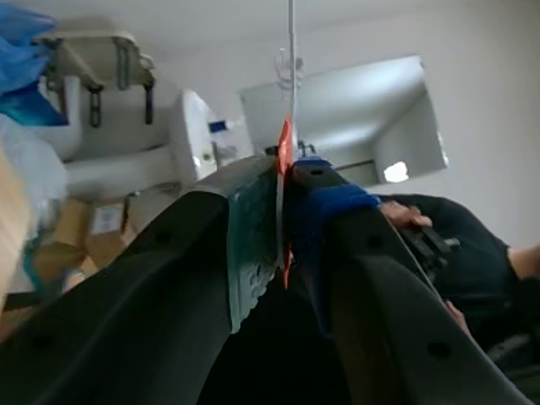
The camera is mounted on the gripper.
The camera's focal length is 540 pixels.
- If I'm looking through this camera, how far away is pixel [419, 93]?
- approx. 2.60 m
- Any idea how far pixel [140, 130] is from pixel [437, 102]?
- approx. 1.40 m
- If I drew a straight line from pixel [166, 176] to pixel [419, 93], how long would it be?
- approx. 1.27 m
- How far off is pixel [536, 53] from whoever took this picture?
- approx. 2.39 m
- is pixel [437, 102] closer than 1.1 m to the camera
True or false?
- false
